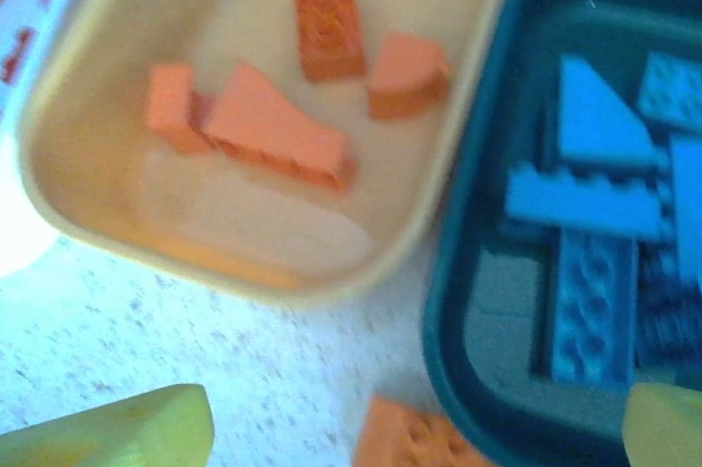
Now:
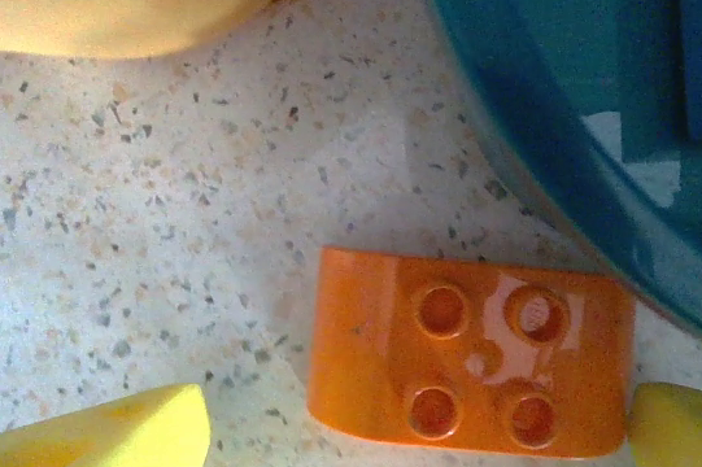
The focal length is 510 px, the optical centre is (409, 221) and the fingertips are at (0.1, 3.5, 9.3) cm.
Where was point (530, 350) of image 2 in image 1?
[451, 456]
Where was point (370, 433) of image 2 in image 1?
out of view
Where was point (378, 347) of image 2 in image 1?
[388, 442]
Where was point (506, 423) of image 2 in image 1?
out of view
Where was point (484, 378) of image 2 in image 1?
[430, 464]
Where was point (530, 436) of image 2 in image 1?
out of view
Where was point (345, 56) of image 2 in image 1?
[400, 309]
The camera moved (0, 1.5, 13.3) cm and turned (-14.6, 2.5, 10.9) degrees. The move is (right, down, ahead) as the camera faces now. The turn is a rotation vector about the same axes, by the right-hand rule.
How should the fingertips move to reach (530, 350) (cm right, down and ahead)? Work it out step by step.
In image 1: (451, 456)
Lens distortion: small
With the camera's turn undone = (451, 456) rotated by (14.6, -2.5, -10.9) degrees = (455, 303)
Parallax in x = 455 - 530 = -75 px
Pixels from centre = 455 - 409 = 46 px
Depth = (focal length * move right - pixels from centre * move ahead) / parallax = (510 * 0 - 46 * 13.3) / (-75) = (0 - 611.8) / (-75) = -611.8 / (-75) = 8.2 cm
Right of the camera = (x - centre x) * depth / focal length = (530 - 409) * 8.2 / 510 = 1.9 cm
Down from the camera = (y - centre y) * depth / focal length = (350 - 221) * 8.2 / 510 = 2.1 cm
Offset = (right, down, depth) - fingertips = (1.9, 2.1, 8.2) - (0.1, 3.5, 9.3) = (1.8, -1.4, -1.1) cm
Is that point where the fingertips would close? maybe
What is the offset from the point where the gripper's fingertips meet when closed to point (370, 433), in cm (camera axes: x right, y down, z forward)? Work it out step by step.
In image 1: out of view, so can't triangulate
Depth by eye ~ 8.3 cm
Right of the camera = (x - centre x) * depth / focal length = (370 - 409) * 8.3 / 510 = -0.6 cm
Down from the camera = (y - centre y) * depth / focal length = (433 - 221) * 8.3 / 510 = 3.5 cm
Offset = (right, down, depth) - fingertips = (-0.6, 3.5, 8.3) - (0.1, 3.5, 9.3) = (-0.7, 0.0, -1.0) cm
Is that point where the fingertips would close? yes
